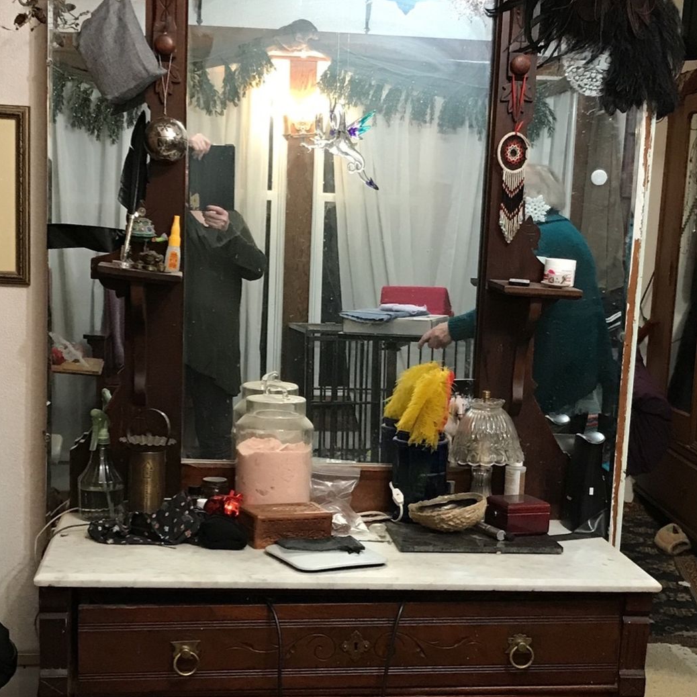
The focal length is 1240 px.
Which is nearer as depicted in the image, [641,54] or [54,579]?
[54,579]

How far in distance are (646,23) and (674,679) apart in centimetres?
226

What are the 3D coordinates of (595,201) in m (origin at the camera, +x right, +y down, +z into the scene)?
(0.50, -0.30, 2.58)

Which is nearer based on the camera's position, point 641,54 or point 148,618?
point 148,618

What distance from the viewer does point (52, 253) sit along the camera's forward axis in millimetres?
2505

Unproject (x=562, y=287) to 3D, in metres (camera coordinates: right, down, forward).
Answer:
(0.43, -0.12, 2.51)

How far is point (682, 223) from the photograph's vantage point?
235 inches

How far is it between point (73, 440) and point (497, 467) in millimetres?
872

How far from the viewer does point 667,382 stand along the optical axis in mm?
6049

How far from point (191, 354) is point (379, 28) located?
29.2 inches

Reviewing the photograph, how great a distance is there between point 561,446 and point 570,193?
52 cm

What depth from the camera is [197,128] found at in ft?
8.11

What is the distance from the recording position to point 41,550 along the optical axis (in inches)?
102

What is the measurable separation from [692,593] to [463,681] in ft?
9.49

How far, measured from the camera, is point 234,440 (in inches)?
99.4

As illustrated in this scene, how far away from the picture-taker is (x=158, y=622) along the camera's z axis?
212 cm

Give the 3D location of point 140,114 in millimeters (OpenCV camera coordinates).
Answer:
(-401, -448, 2446)

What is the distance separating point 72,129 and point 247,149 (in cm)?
34

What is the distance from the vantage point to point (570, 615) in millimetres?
2211

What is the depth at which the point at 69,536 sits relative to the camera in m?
2.34

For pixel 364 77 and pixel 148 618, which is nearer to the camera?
pixel 148 618
